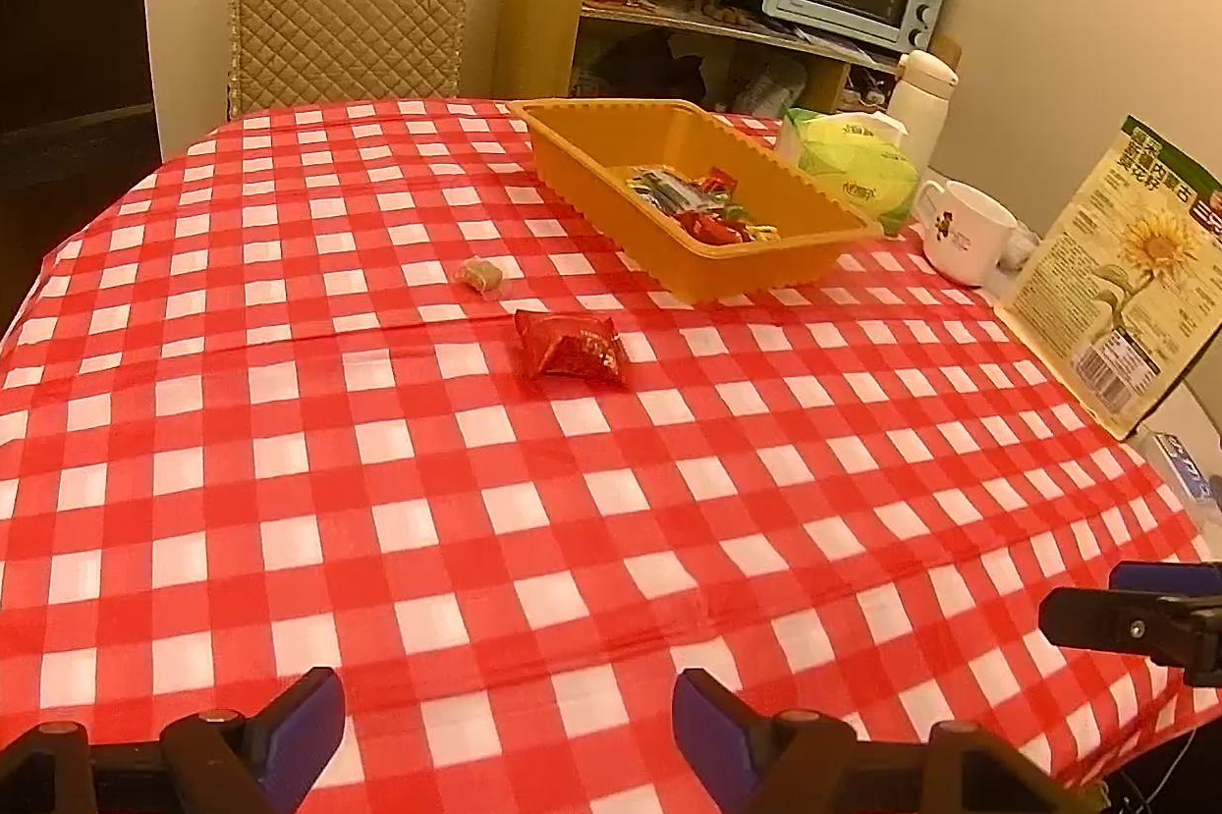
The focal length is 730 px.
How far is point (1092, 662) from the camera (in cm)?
33.7
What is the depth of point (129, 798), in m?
0.09
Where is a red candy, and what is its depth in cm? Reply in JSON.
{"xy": [580, 344], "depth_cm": 41.5}
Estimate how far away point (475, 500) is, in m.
0.37
